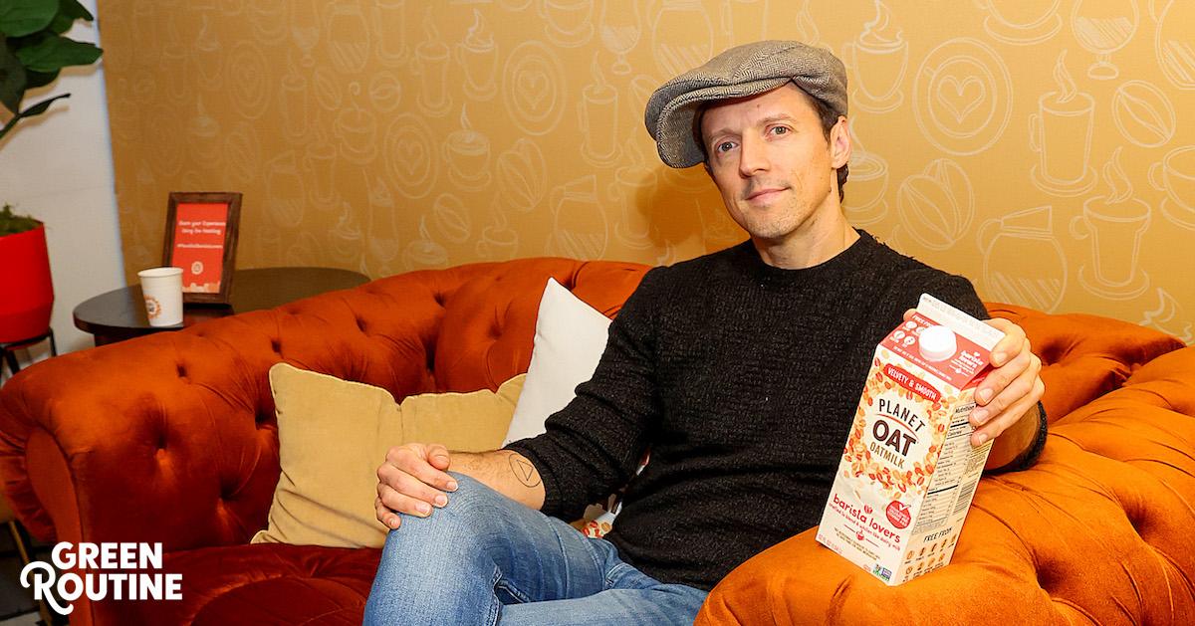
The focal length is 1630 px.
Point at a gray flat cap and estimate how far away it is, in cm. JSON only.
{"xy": [737, 84], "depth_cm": 187.4}
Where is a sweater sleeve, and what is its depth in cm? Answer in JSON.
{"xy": [602, 413], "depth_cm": 200.1}
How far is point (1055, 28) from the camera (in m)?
2.029
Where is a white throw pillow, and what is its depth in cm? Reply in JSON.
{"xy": [558, 358], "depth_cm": 218.9}
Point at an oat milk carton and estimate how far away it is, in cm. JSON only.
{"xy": [910, 447], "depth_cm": 150.3}
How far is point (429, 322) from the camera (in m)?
2.472
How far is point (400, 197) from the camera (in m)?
2.839
